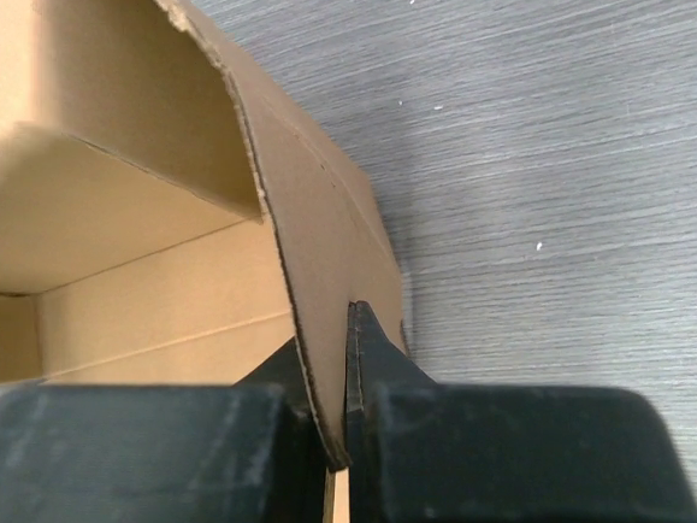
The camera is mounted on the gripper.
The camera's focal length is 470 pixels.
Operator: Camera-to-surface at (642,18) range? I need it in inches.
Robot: 8.6
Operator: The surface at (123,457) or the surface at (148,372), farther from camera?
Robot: surface at (148,372)
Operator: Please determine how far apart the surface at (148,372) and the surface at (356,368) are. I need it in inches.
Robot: 9.9
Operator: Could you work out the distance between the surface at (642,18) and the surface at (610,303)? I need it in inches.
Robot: 5.3
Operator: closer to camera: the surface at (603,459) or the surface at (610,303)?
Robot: surface at (603,459)
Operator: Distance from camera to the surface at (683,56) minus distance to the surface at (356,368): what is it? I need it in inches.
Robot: 4.8
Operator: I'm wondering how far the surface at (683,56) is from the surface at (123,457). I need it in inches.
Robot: 10.6
